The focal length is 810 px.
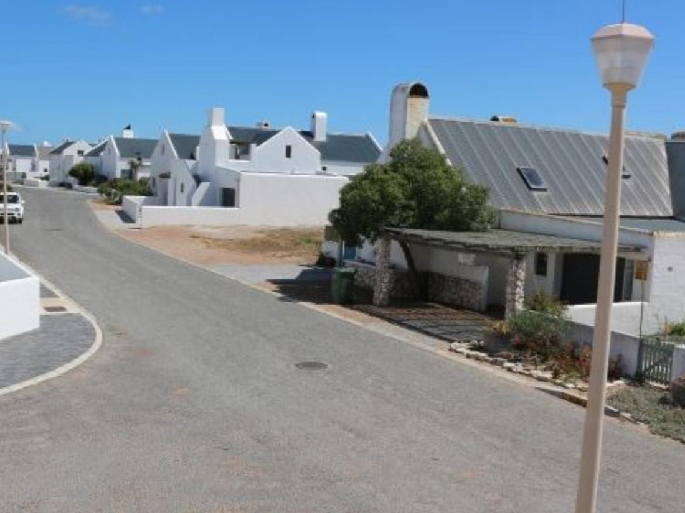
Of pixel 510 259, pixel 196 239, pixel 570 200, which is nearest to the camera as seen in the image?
pixel 510 259

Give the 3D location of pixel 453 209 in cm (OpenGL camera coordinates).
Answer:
(332, 141, -2419)

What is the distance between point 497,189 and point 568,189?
3039mm

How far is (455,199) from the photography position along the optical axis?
2418cm

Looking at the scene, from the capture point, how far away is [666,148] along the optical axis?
32.1 m

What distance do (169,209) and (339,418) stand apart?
36.8 meters

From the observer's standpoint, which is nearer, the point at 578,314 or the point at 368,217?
the point at 578,314

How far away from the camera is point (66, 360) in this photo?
631 inches

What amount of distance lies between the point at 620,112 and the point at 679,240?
18.2 metres

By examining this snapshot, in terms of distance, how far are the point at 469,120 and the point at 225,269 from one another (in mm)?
10943

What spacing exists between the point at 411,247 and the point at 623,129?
2280 cm

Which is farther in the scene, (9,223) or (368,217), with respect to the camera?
(9,223)

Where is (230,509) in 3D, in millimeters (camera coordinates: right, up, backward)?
(-1300, -2950, -9469)

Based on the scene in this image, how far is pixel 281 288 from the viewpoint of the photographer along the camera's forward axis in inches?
1085

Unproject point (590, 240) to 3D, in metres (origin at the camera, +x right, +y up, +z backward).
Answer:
(6.92, 0.45, -22.52)

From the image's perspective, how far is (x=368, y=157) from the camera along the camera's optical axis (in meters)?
68.8

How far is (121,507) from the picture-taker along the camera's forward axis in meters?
9.42

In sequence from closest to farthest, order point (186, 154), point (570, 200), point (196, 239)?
point (570, 200)
point (196, 239)
point (186, 154)

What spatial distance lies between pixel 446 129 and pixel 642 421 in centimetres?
1578

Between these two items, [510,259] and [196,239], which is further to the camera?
[196,239]

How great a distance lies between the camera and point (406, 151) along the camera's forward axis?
81.6 feet

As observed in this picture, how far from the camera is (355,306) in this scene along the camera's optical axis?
24.8m

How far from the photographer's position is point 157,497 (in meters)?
9.75
